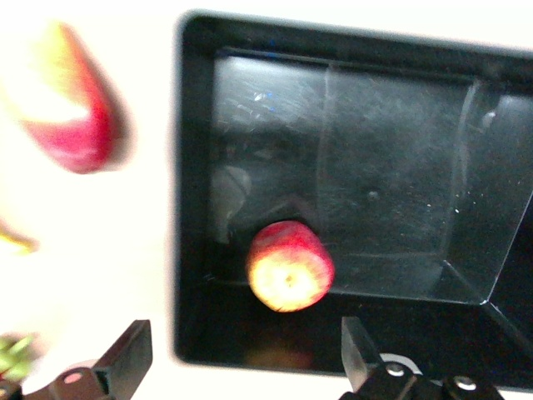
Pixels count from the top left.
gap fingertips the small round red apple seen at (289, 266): 9.0 centimetres
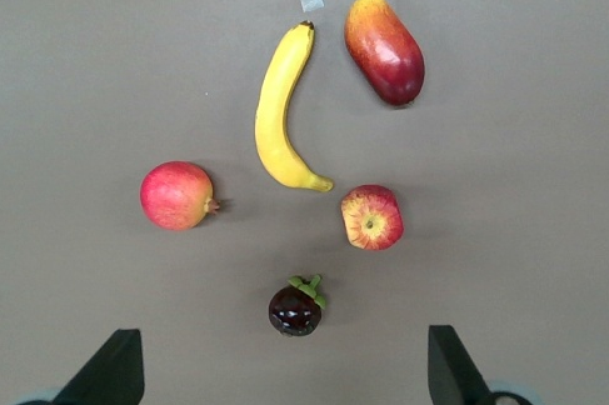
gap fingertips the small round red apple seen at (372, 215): 35.4 centimetres
